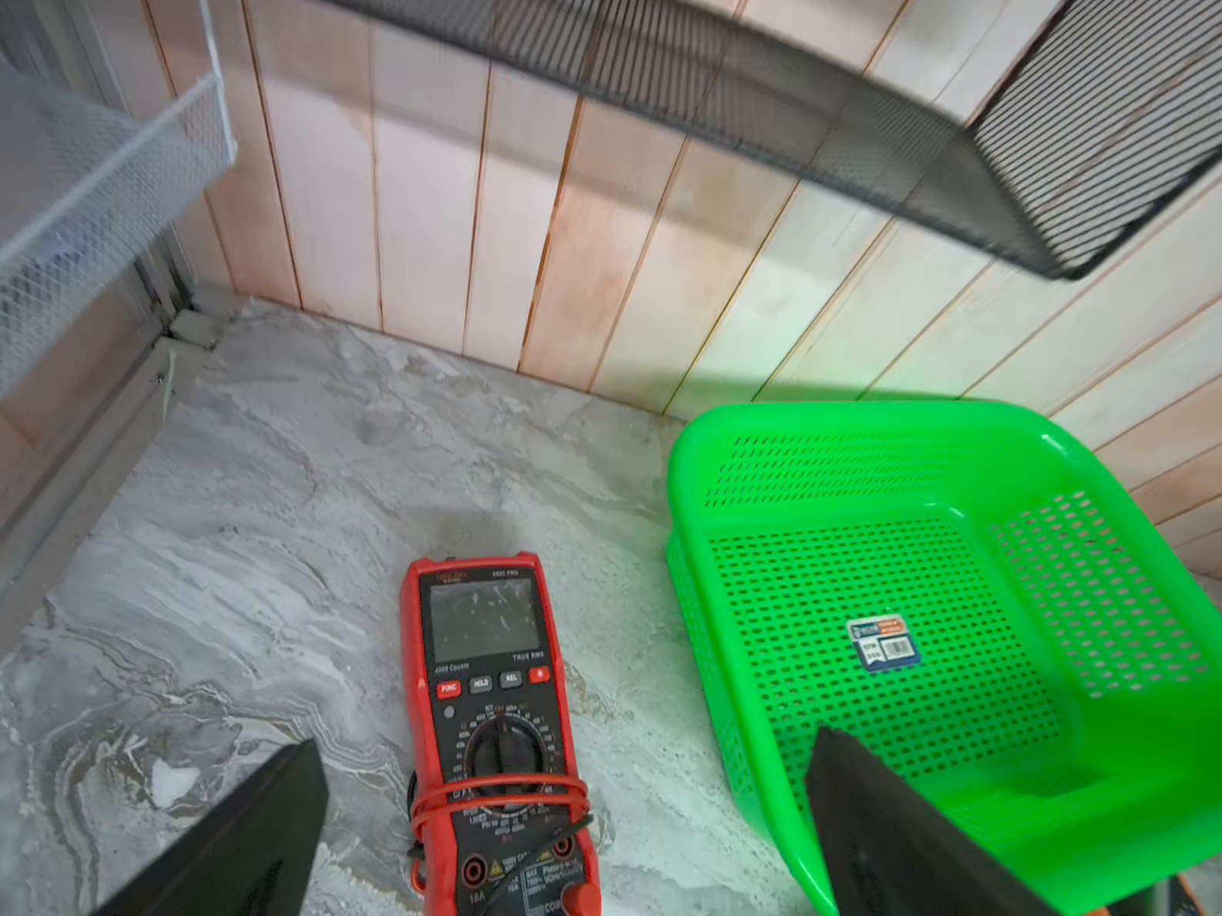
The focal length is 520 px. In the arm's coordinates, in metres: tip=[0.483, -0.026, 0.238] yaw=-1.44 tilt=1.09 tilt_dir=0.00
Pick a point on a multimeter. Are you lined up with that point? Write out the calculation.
Multimeter: at (499, 805)
Going straight down, the gripper lands at: (480, 809)
Gap right in the image: about 0.009 m
Gap up in the image: about 0.002 m
Image right, in the arm's axes = (cos(yaw), sin(yaw)) = (cos(-1.44), sin(-1.44)) = (0.130, -0.991)
Image up, in the arm's axes = (-sin(yaw), cos(yaw)) = (0.991, 0.130)
Move = gap right * image right + gap up * image up = 0.009 * (0.130, -0.991) + 0.002 * (0.991, 0.130) = (0.003, -0.009) m
Target = tip + move = (0.483, -0.026) + (0.003, -0.009) = (0.486, -0.035) m
Length of the move = sqrt(0.003^2 + (-0.009)^2) = 0.009 m
Lined up (within 0.02 m)? 0.009 < 0.02, so yes
